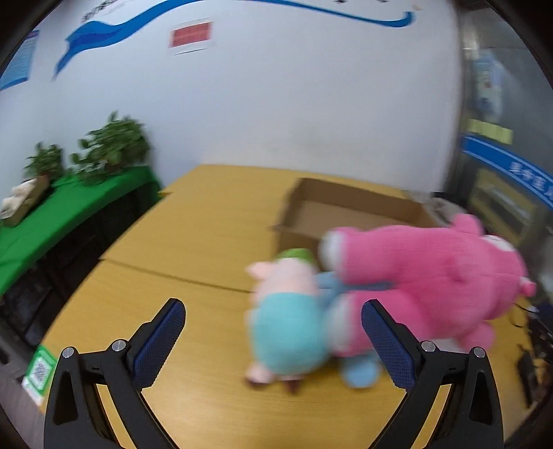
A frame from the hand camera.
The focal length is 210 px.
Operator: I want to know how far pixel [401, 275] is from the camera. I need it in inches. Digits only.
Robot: 9.0
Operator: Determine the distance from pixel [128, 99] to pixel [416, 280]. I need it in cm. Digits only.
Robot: 159.1
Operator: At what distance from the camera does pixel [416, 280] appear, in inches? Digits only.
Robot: 8.3
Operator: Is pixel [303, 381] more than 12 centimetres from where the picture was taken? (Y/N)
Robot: Y.
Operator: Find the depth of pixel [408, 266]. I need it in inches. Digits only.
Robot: 8.7
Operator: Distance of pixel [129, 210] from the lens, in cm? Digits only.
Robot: 104.0
